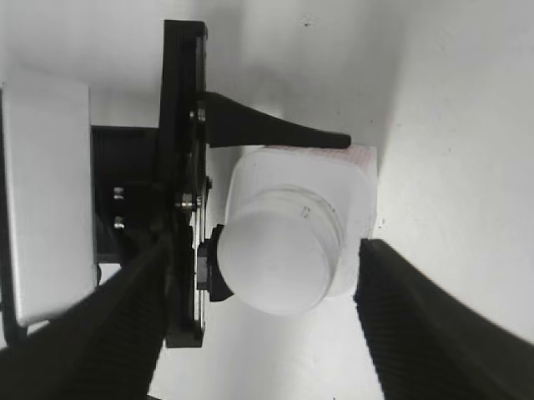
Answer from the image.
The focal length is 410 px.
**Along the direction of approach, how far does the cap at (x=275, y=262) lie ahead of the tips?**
11 millimetres.

